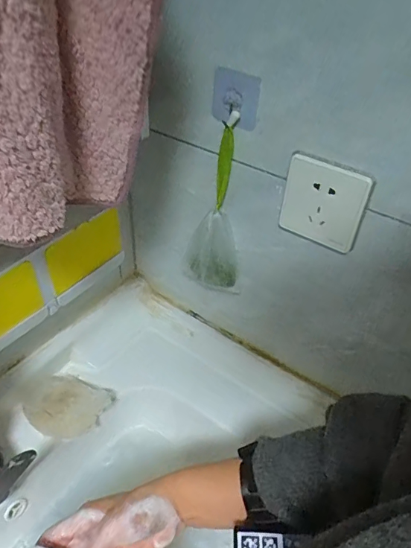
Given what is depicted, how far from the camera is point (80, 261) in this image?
53.2 cm

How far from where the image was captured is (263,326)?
63.7cm

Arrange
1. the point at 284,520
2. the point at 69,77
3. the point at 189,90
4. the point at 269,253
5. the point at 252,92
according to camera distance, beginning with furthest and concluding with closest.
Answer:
the point at 269,253
the point at 189,90
the point at 252,92
the point at 284,520
the point at 69,77

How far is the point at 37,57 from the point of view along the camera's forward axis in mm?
242

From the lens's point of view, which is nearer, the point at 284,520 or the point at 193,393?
the point at 284,520

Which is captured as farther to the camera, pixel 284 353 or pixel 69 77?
pixel 284 353

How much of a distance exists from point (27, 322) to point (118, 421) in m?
0.23

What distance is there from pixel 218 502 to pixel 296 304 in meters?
0.27

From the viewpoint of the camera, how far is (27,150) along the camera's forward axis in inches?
10.29

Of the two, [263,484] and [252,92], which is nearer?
[263,484]

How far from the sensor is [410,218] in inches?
16.26

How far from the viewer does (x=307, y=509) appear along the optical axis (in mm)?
355

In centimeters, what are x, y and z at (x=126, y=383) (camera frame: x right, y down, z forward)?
(-12.0, 16.7, 65.6)

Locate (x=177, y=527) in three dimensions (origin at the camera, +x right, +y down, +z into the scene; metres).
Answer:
(-0.026, 0.236, 0.399)

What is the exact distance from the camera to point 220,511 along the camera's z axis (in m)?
0.40

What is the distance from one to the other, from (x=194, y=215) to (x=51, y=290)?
215 mm

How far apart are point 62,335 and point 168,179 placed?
288mm

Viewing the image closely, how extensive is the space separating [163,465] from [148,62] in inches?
21.33

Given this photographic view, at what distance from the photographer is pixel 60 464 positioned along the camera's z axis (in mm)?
621

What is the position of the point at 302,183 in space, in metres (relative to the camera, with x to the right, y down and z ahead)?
(0.104, -0.097, 0.459)

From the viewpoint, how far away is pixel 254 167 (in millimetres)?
493

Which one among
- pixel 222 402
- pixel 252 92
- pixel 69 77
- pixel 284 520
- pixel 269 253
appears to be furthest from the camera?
pixel 222 402

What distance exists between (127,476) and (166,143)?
47.5 centimetres
